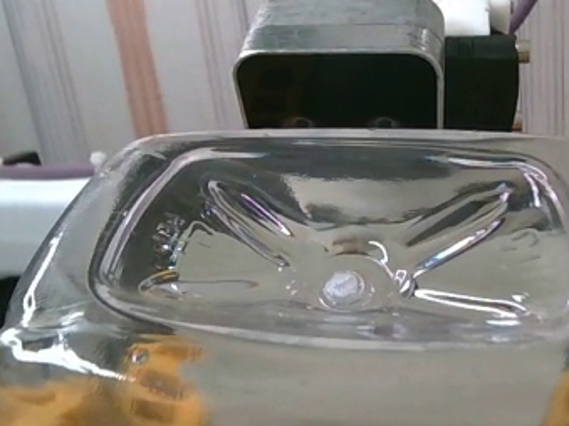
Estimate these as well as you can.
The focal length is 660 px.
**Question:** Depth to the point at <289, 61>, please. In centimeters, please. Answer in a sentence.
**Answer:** Relative to the camera, the point at <289, 61> sits at a depth of 13.2 cm.

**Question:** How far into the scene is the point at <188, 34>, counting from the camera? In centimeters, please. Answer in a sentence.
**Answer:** The camera sees the point at <188, 34> at a depth of 69.4 cm.

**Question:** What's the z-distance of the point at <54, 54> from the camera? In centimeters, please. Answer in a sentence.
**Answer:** The point at <54, 54> is at a depth of 71.2 cm.

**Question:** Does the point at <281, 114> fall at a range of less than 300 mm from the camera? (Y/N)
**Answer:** Y

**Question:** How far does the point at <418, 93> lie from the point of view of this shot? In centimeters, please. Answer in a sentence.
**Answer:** In camera coordinates, the point at <418, 93> has a depth of 13.1 cm.

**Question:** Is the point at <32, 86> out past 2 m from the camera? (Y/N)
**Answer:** N

